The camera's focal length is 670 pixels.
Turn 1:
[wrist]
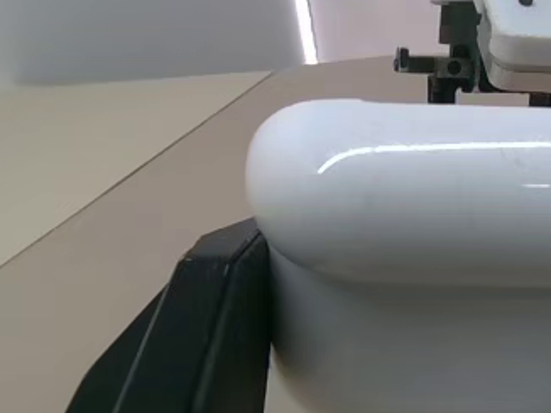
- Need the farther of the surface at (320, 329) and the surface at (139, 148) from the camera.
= surface at (139, 148)
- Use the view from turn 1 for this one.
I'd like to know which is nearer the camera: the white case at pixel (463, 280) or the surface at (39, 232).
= white case at pixel (463, 280)
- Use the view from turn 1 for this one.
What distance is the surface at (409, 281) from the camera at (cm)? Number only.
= 7.8
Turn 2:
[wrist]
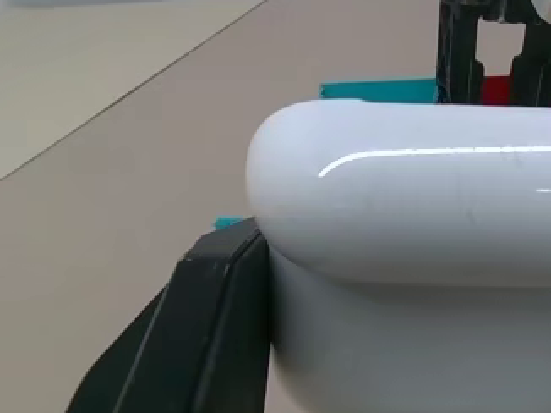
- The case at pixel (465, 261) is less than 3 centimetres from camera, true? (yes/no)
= no
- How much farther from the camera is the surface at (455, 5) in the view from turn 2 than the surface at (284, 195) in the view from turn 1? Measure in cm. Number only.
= 19.4
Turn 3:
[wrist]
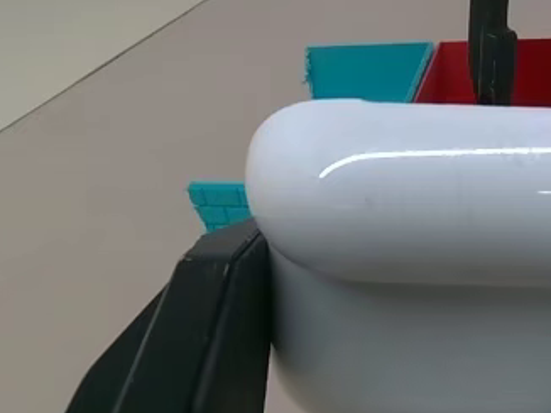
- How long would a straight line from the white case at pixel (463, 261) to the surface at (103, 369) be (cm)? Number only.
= 3.9
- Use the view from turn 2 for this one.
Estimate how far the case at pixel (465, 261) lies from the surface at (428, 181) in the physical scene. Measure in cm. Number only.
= 1.0
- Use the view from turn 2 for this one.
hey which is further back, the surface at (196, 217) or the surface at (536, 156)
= surface at (196, 217)
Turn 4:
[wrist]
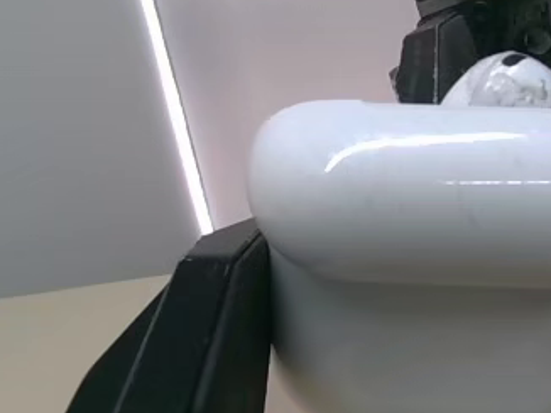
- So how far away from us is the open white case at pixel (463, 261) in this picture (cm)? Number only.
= 7.5
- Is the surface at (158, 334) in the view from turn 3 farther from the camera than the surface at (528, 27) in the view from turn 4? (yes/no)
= no
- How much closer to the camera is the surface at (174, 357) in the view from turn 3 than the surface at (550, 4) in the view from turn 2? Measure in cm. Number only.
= 13.1
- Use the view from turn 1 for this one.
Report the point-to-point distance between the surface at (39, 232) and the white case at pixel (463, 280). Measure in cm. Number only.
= 41.3
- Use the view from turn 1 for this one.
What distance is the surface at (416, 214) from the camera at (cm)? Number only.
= 7.2
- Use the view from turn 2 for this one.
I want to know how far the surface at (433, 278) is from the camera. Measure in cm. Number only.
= 7.6
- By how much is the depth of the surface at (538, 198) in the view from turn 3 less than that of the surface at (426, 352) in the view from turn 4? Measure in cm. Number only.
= 2.1
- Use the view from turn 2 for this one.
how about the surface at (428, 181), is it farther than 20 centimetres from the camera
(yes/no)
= no
